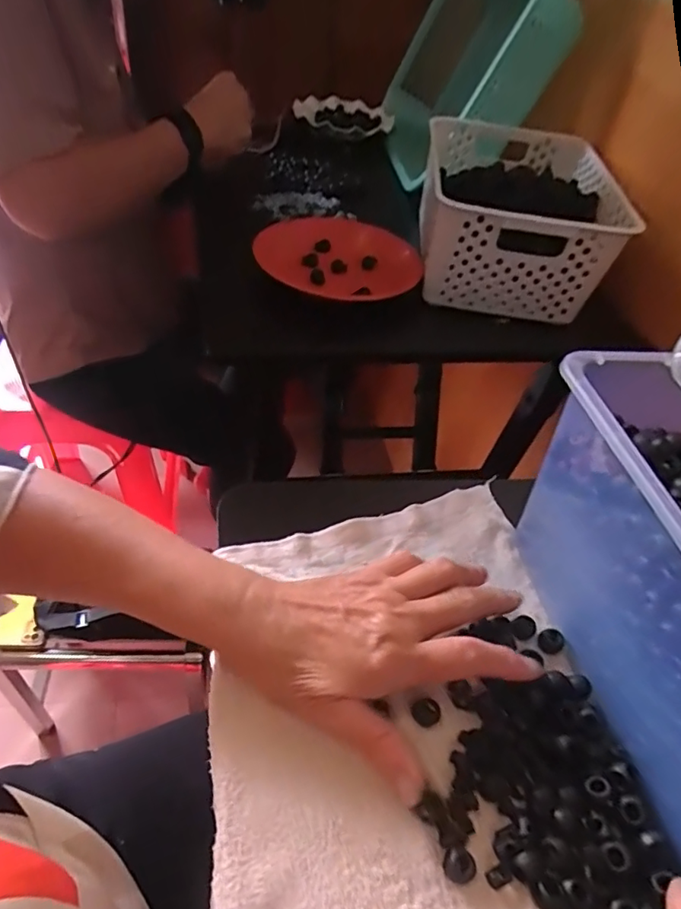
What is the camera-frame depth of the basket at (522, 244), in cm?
68.7
